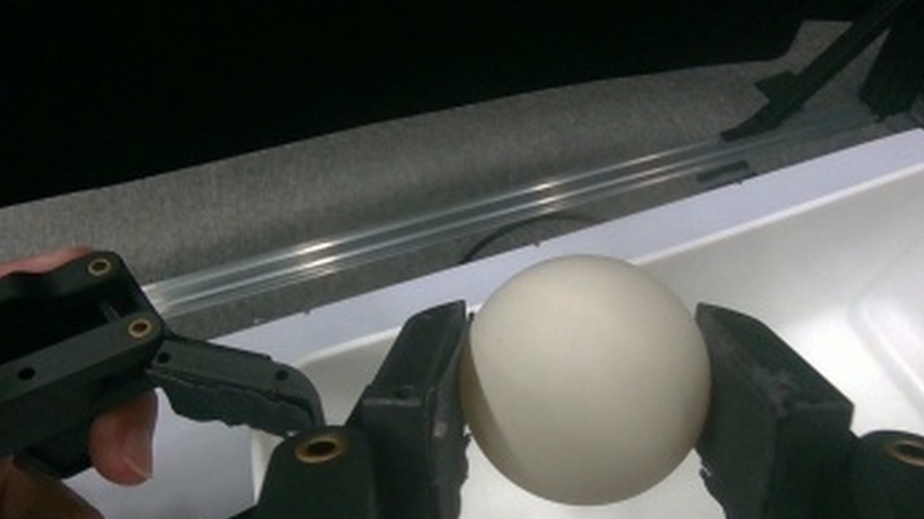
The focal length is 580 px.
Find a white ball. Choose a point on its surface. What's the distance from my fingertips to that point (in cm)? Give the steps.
Where the fingertips would meet: pixel (567, 354), depth ~ 11.2 cm
White ball: pixel (585, 362), depth ~ 8.6 cm
Forward = object depth - fingertip depth = 8.6 - 11.2 = -2.6 cm
Right of the fingertips ~ 0.1 cm
Down from the fingertips ~ 0.0 cm
Distance = sqrt(forward**2 + right**2 + down**2) = sqrt((-2.6)**2 + 0.1**2 + 0.0**2) = 2.6 cm
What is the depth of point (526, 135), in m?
1.300
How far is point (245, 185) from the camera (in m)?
1.254
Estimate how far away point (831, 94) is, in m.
1.290
